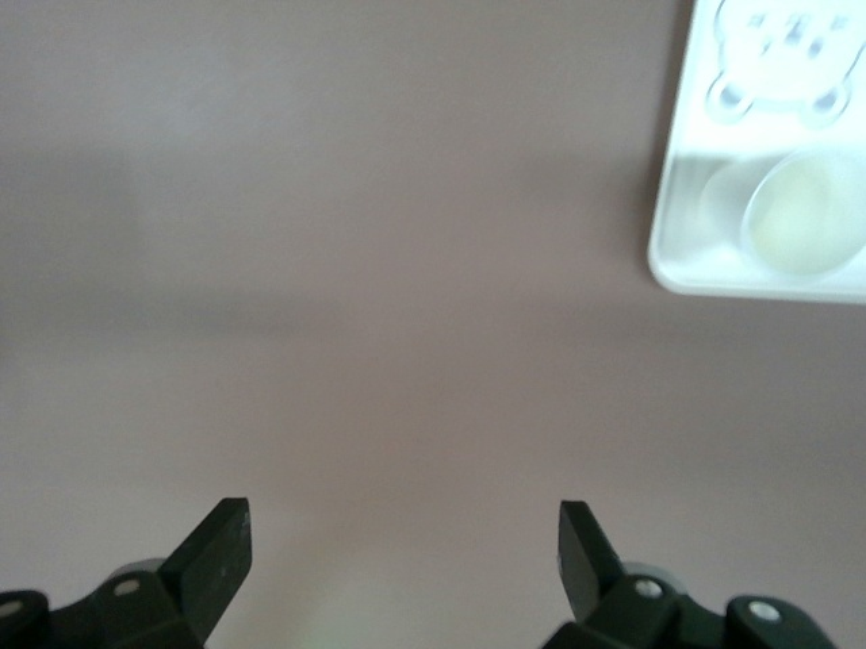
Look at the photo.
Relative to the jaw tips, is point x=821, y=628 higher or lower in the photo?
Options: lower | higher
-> lower
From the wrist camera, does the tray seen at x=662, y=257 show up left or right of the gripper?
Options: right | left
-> right
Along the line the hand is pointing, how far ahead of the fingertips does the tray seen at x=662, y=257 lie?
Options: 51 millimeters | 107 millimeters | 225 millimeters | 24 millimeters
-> 225 millimeters
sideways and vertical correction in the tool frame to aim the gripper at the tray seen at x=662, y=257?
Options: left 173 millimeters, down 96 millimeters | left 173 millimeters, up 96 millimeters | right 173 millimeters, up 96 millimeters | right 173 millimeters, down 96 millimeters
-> right 173 millimeters, up 96 millimeters
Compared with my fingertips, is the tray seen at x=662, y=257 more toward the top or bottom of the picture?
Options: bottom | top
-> top
